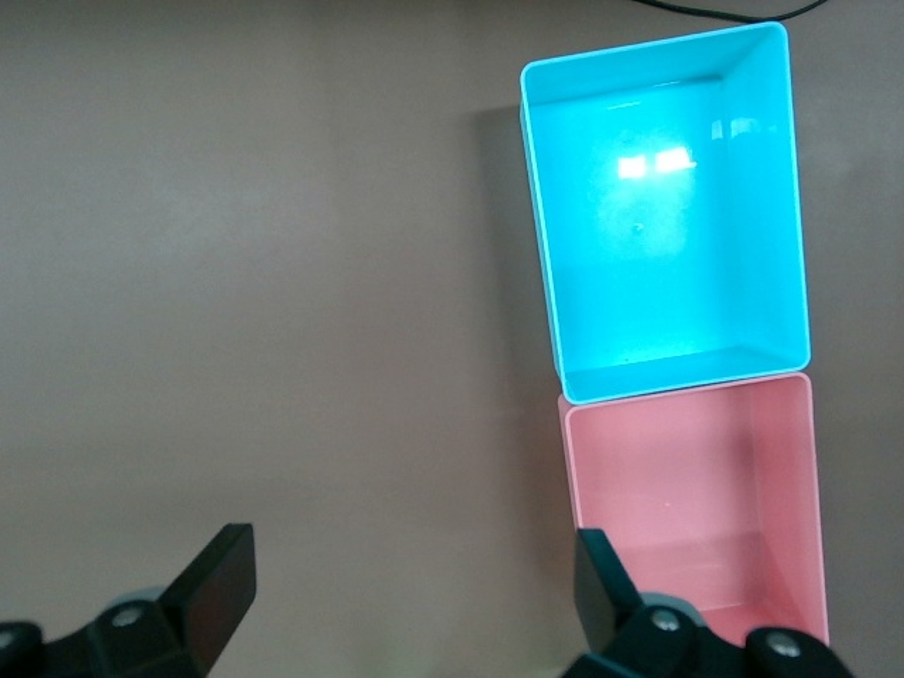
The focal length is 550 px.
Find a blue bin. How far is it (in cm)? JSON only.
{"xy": [660, 141], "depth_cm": 59.5}
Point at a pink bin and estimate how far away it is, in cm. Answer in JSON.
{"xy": [695, 479], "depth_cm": 64.3}
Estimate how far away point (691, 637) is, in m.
0.100
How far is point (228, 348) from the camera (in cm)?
62.8
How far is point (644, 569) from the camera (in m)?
0.659
